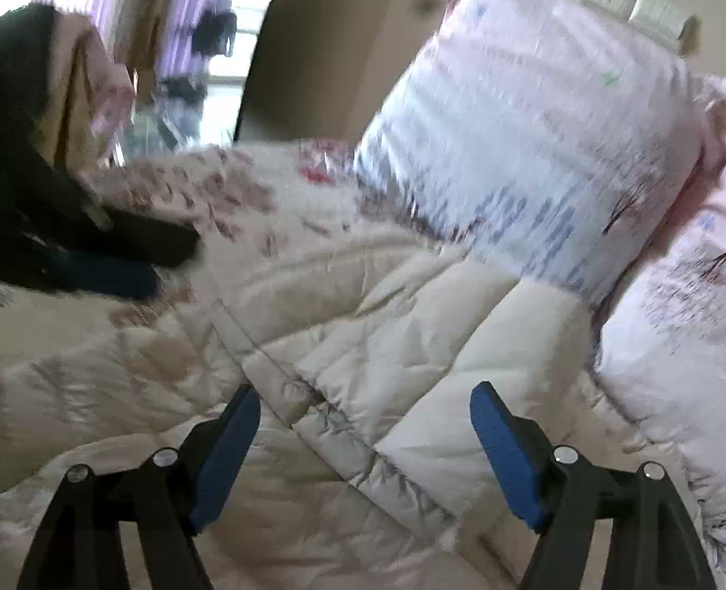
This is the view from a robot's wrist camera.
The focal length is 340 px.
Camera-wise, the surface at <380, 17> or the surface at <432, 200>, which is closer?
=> the surface at <432, 200>
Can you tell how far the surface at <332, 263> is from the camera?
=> 25.2 cm
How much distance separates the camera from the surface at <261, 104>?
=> 72.8 cm
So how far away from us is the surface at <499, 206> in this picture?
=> 33.1 cm
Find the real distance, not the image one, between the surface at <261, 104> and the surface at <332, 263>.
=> 70.2 cm
